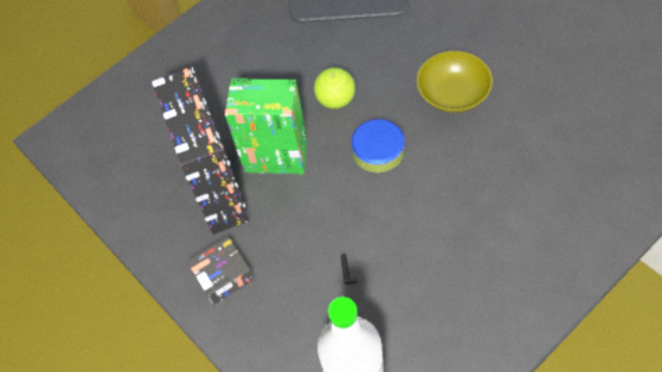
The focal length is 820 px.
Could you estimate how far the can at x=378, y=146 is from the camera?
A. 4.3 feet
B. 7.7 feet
A. 4.3 feet
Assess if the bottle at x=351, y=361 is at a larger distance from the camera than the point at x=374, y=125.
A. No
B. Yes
A. No
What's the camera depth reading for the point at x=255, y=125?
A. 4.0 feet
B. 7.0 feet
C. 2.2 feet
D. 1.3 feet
A. 4.0 feet
